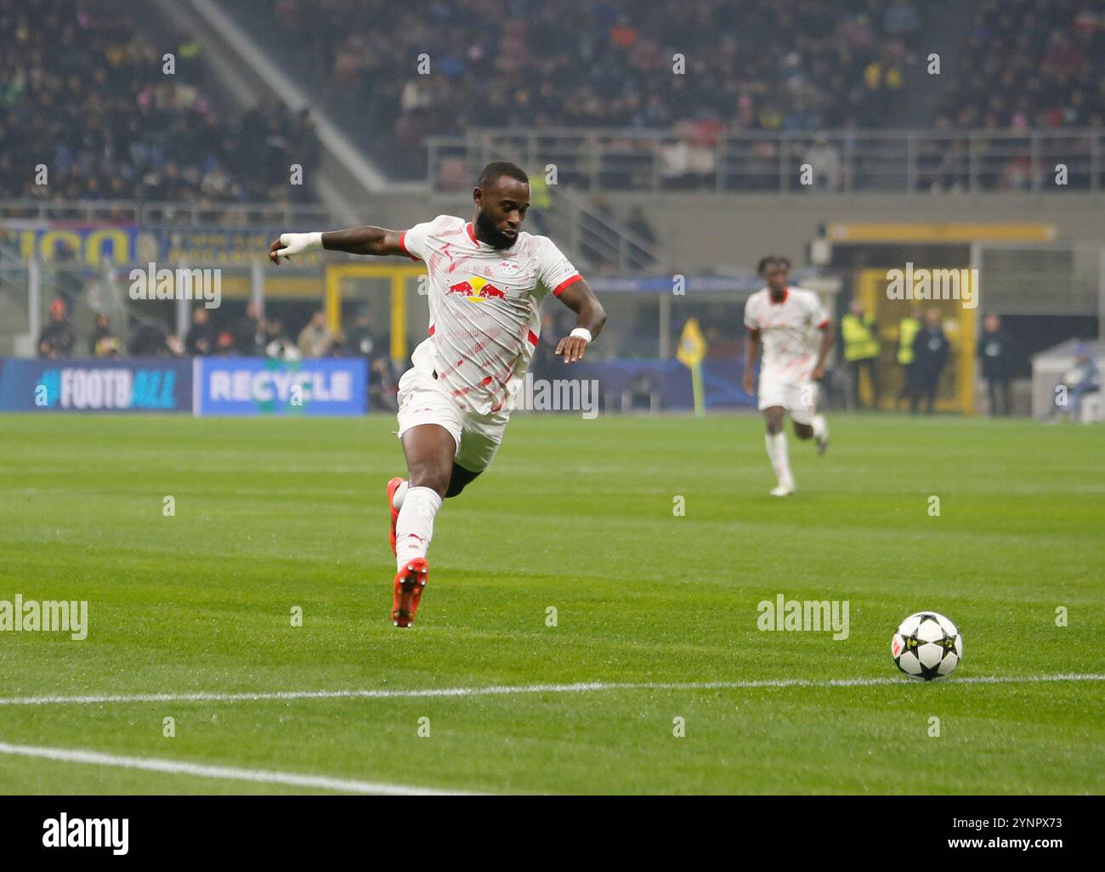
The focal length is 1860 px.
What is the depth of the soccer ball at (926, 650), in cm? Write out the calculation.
Opposite edges: (890, 645), (962, 645)
Physical size ≈ 29.0 cm
Size in pixels = 962 - 890 = 72 px
Depth = focal length · physical size / size in pixels = 1860 · 29.0 / 72 = 749.2 cm
